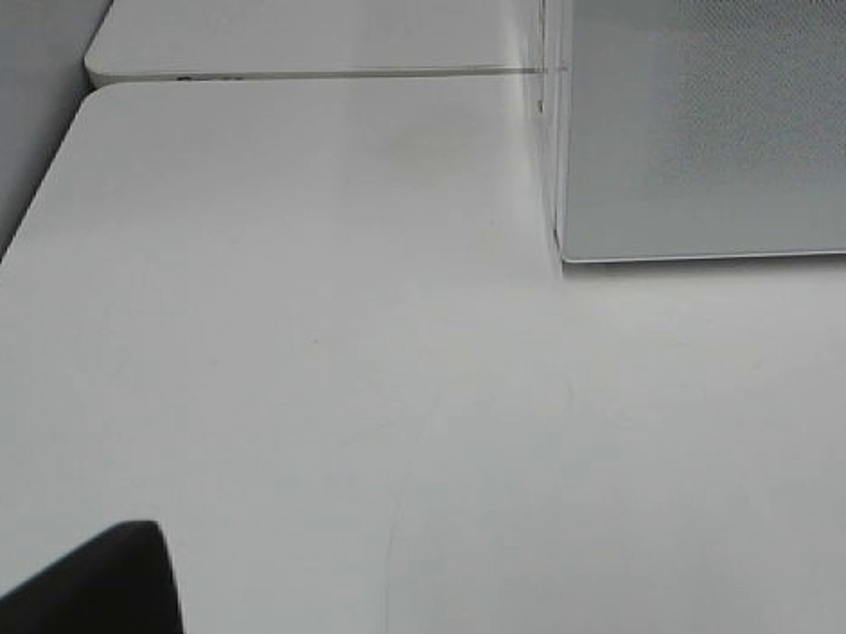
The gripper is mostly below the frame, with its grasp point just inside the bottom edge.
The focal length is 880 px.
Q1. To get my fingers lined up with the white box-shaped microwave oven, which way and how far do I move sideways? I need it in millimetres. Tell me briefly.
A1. Looks like 106 mm right.

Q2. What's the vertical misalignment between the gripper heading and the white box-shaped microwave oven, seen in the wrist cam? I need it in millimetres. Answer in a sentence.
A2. Moving 37 mm up aligns it.

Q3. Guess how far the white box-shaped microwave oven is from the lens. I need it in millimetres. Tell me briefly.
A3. Maybe 471 mm.

